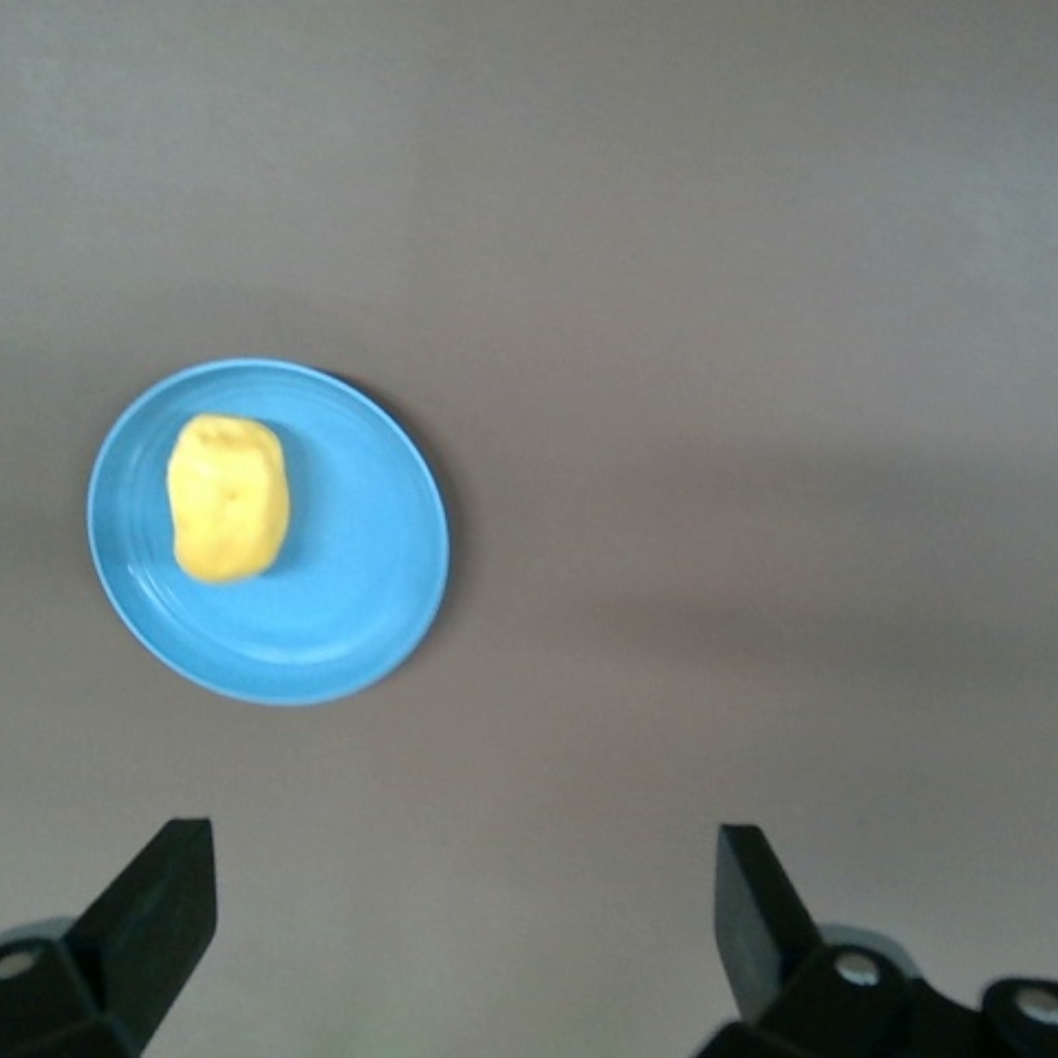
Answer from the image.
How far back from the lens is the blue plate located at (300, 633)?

19.8 in

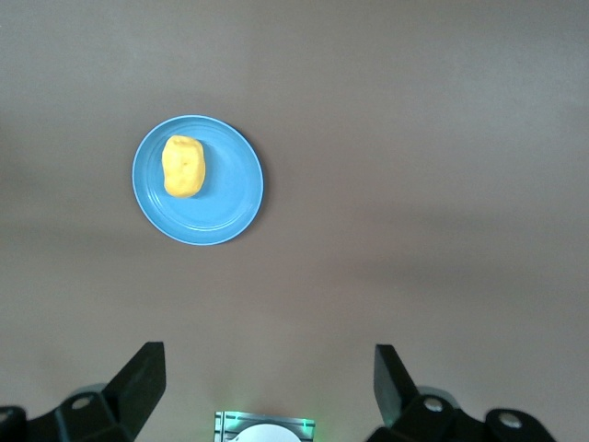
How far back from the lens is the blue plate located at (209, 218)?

22.4 in

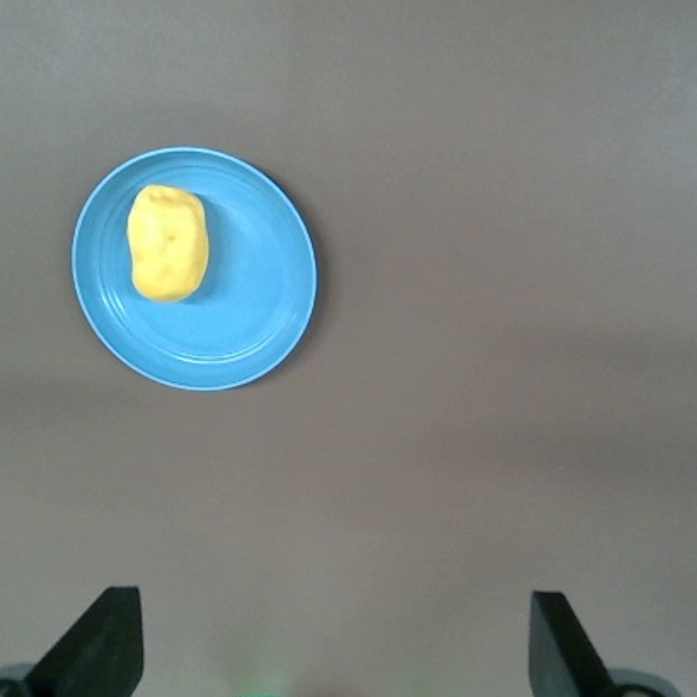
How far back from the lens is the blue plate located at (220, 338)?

22.3 in

